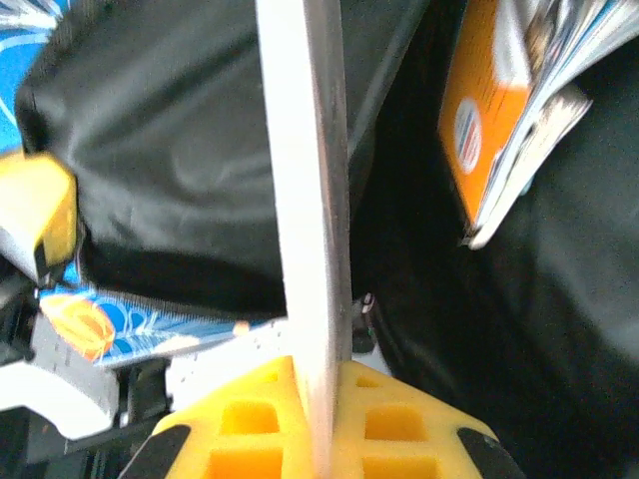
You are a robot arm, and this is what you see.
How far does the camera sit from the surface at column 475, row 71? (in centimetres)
about 23.9 cm
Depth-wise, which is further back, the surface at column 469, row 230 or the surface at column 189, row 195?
the surface at column 469, row 230
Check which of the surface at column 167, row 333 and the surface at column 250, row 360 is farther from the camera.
the surface at column 167, row 333
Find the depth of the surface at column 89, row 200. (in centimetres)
about 18.2 cm
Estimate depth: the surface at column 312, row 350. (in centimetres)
about 6.5 cm
